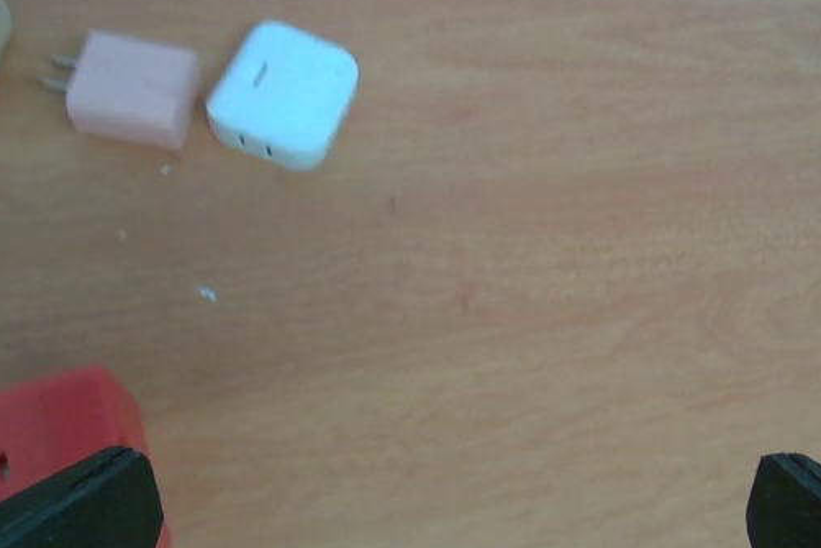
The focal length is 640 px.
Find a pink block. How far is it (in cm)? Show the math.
Position in the image: (133, 87)
Endpoints: (121, 139), (143, 41)
Apparent span = √((143 − 121)² + (139 − 41)²) = 100 px
Real span ≈ 4.3 cm
Depth = focal length × real span / apparent span = 640 × 4.3 / 100 = 27.5 cm
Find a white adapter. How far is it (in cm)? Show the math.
Position in the image: (279, 104)
Endpoints: (228, 69), (340, 122)
Apparent span = √((340 − 228)² + (122 − 69)²) = 124 px
Real span ≈ 5.6 cm
Depth = focal length × real span / apparent span = 640 × 5.6 / 124 = 28.9 cm
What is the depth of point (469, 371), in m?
0.279
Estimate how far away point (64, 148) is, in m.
0.273
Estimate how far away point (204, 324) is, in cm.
25.9
